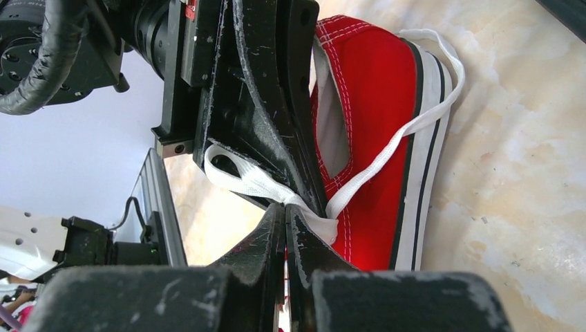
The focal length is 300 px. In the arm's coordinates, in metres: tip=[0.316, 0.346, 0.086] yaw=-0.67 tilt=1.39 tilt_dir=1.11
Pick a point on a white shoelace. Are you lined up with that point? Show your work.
White shoelace: pixel (255, 183)
Where the gripper would land if it went straight down: (370, 229)
Gap right in the picture ≈ -0.004 m
Gap up in the picture ≈ 0.010 m
Picture right, in the arm's axes = (cos(yaw), sin(yaw)) = (cos(-0.67), sin(-0.67)) = (0.784, -0.621)
Picture up, in the arm's axes = (-sin(yaw), cos(yaw)) = (0.621, 0.784)
Move = gap right × picture right + gap up × picture up = -0.004 × (0.784, -0.621) + 0.010 × (0.621, 0.784) = (0.003, 0.010) m
Goal = tip + move = (0.316, 0.346) + (0.003, 0.010) = (0.319, 0.356) m
Length of the move = √(0.003² + 0.010²) = 0.010 m
Lined up (within 0.02 m)? 0.010 < 0.02, so yes
